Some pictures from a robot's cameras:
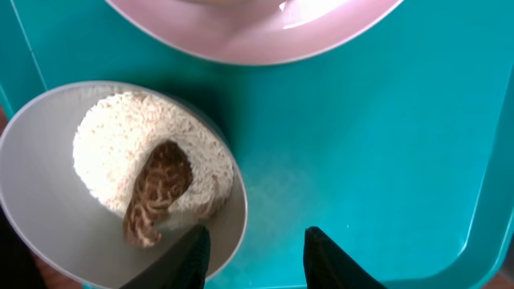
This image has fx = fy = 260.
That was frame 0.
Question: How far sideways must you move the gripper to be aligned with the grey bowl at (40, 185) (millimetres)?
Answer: Left 115 millimeters.

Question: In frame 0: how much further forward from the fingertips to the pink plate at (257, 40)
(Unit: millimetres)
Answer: 67 millimeters.

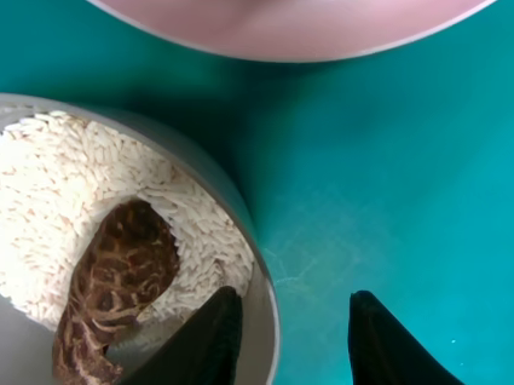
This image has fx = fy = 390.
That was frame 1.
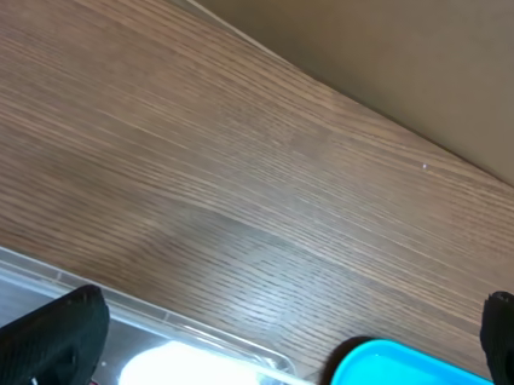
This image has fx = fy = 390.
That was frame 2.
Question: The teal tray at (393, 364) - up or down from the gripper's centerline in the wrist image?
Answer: Down.

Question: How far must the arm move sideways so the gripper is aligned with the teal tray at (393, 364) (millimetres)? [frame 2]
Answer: Right 88 millimeters.

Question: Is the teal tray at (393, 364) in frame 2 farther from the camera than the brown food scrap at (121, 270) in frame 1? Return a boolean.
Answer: True

